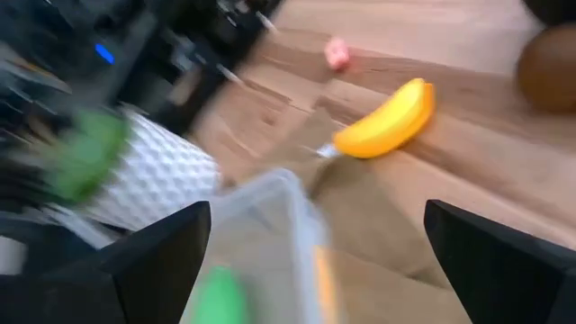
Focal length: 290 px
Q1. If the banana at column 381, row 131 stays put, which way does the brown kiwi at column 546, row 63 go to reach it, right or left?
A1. Left.

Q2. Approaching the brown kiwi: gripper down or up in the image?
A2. Up.

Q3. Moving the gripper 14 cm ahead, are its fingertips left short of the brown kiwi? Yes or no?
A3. No.

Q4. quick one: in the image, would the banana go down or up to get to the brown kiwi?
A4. Up.

